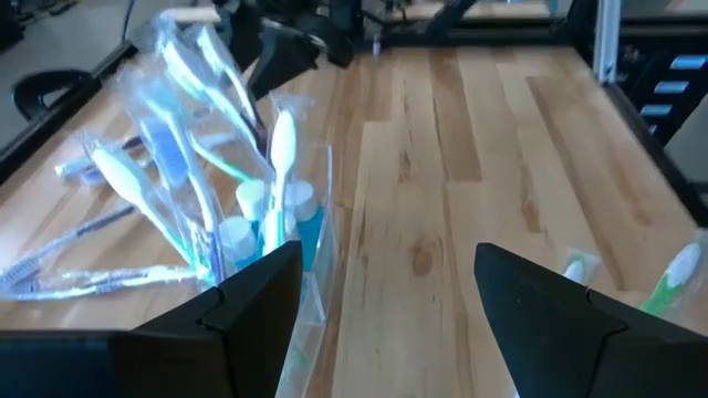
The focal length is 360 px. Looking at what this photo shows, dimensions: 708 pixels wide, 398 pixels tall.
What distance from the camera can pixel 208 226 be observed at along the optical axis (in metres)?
0.193

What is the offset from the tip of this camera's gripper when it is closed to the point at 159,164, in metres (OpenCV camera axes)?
(-0.103, -0.037, 0.058)

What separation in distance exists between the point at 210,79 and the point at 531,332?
0.739ft

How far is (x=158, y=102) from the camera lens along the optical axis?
8.25 inches

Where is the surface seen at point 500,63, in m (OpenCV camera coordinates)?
(0.216, -0.208, 0.535)

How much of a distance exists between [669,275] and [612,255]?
0.039 metres

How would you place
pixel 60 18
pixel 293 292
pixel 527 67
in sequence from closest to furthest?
pixel 293 292
pixel 527 67
pixel 60 18

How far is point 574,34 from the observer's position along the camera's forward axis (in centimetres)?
54.4

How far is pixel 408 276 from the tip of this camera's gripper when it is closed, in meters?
0.200

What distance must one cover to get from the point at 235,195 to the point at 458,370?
0.880ft

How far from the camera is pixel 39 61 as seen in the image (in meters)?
2.432

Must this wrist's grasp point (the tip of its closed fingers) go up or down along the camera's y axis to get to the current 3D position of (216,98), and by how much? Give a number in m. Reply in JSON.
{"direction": "up", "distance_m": 0.085}

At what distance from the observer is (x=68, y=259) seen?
1.077ft

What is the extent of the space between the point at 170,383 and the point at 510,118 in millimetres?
467

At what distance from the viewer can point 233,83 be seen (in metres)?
0.249

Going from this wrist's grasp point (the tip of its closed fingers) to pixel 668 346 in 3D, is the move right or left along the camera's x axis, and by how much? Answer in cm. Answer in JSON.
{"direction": "right", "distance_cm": 3.2}

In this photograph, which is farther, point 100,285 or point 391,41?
point 391,41

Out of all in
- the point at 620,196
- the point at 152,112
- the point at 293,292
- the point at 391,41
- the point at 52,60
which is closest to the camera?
the point at 293,292

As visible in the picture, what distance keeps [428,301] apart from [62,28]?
12.313ft

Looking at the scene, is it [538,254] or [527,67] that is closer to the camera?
[538,254]

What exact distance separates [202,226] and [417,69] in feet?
1.436

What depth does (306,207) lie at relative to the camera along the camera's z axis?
24.2 cm

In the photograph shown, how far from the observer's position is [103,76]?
1.791 feet

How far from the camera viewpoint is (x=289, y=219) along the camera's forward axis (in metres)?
0.226

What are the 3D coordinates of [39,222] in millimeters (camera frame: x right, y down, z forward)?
(-326, 21, 364)

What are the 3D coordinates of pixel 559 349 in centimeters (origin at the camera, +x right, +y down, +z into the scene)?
(4.0, 2.9, 7.0)

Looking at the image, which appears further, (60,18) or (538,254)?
(60,18)
